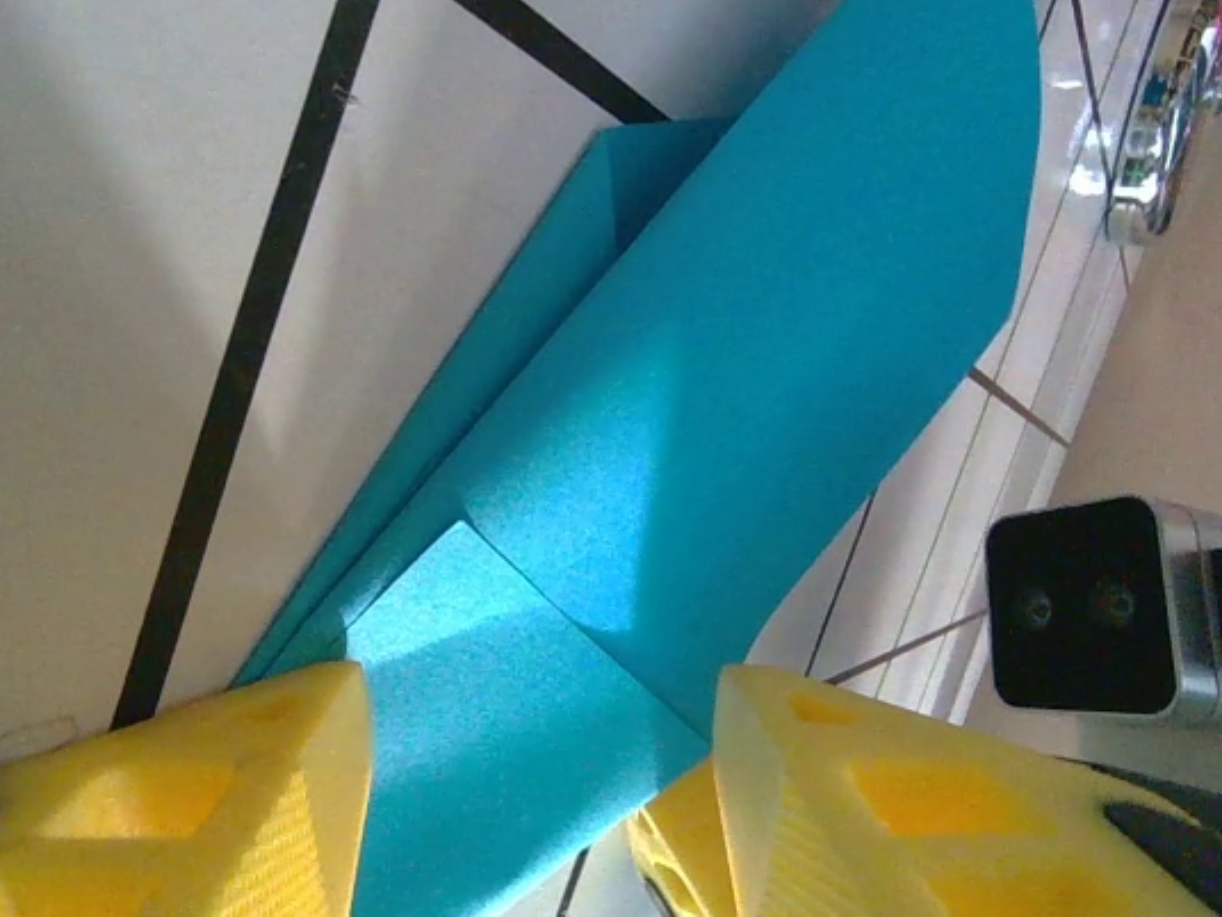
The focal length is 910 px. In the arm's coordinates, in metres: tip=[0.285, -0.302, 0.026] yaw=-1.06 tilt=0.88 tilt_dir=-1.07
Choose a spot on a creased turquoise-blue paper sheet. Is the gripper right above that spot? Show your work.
Creased turquoise-blue paper sheet: at (712, 402)
Going straight down, the gripper lands at: (472, 663)
Offset right in the picture ≈ 0.034 m
Offset up in the picture ≈ 0.021 m
Picture right, in the arm's axes = (cos(yaw), sin(yaw)) = (cos(-1.06), sin(-1.06)) = (0.489, -0.872)
Picture up, in the arm's axes = (-sin(yaw), cos(yaw)) = (0.872, 0.489)
Move = offset right × picture right + offset up × picture up = 0.034 × (0.489, -0.872) + 0.021 × (0.872, 0.489) = (0.035, -0.019) m
Goal = tip + move = (0.285, -0.302) + (0.035, -0.019) = (0.320, -0.321) m
Length of the move = √(0.035² + (-0.019)²) = 0.040 m
Lined up (within 0.02 m)? 0.040 ≥ 0.02, so no
